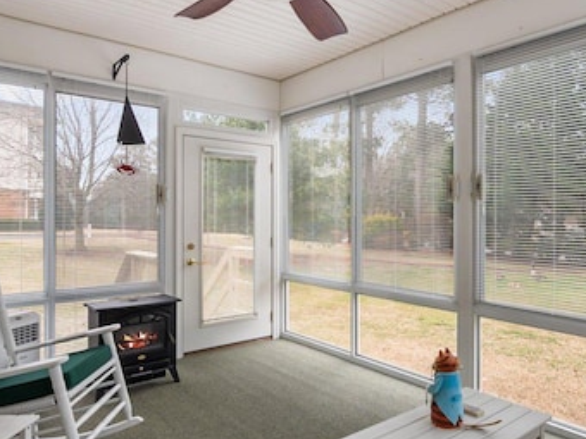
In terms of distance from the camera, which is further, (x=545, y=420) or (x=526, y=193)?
(x=526, y=193)

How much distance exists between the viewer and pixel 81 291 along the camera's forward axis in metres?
4.30

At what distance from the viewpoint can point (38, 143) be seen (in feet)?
13.5

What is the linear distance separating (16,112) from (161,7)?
1.44 m

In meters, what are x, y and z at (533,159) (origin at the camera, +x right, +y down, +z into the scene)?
(1.58, -0.39, 2.90)

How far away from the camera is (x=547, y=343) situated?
2972 millimetres

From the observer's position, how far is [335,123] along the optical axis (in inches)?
186

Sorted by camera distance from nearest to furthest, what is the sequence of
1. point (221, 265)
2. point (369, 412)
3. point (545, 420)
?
point (545, 420), point (369, 412), point (221, 265)

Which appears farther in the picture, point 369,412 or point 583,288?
point 369,412

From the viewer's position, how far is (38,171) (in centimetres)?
412

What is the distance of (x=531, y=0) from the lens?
2882 millimetres

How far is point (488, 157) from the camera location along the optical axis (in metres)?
3.20

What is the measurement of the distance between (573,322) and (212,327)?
11.1 ft

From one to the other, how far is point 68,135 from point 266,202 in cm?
196

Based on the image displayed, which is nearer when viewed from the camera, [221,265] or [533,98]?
[533,98]

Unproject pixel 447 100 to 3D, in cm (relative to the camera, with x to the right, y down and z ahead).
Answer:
(121, -93, 354)

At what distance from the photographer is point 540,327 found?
2.85m

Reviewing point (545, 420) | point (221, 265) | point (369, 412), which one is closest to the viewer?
point (545, 420)

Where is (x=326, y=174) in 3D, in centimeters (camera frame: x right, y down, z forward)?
(37, -46, 480)

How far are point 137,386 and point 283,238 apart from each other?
6.84ft

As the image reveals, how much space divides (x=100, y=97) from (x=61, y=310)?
1854 mm

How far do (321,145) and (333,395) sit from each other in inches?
97.7

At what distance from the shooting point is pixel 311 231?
500cm
